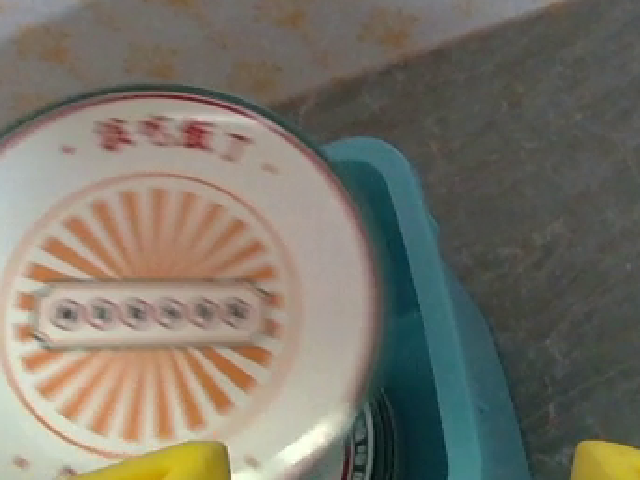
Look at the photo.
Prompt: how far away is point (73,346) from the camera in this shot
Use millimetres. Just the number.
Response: 284

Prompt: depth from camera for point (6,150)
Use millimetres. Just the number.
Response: 292

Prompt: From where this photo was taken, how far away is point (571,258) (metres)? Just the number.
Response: 0.501

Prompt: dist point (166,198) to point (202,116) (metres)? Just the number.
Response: 0.037

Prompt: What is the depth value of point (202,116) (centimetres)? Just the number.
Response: 30.5

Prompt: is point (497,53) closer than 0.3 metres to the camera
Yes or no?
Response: no

